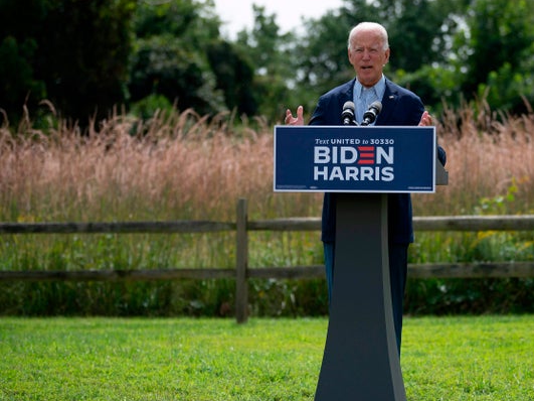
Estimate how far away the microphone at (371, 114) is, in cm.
912.0
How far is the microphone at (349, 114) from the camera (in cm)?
918.0
